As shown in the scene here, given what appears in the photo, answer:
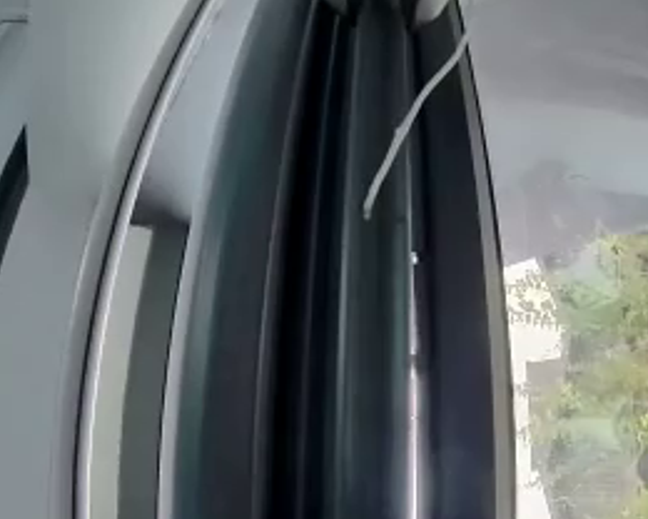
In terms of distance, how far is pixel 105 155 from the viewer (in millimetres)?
665

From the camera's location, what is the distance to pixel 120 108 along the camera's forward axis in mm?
569

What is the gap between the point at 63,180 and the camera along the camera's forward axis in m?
0.716

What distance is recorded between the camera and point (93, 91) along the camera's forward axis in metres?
0.531
